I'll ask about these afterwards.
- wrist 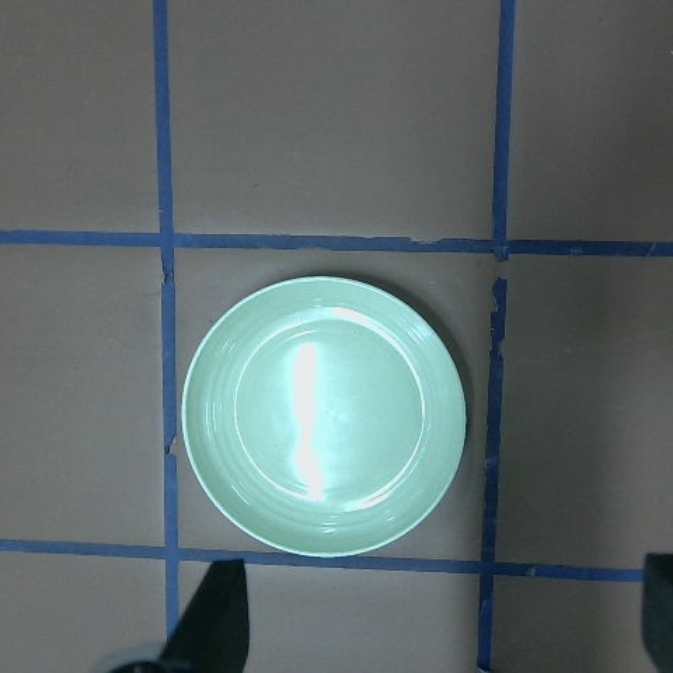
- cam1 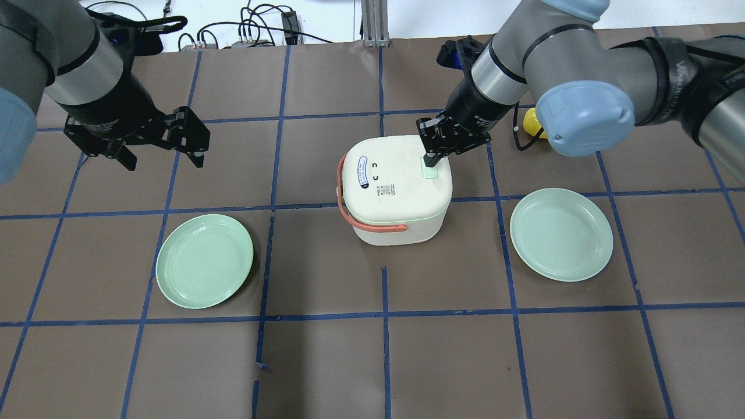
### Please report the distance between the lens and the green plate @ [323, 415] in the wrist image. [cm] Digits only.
48.1

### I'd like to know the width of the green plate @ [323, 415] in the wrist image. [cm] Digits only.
20.6

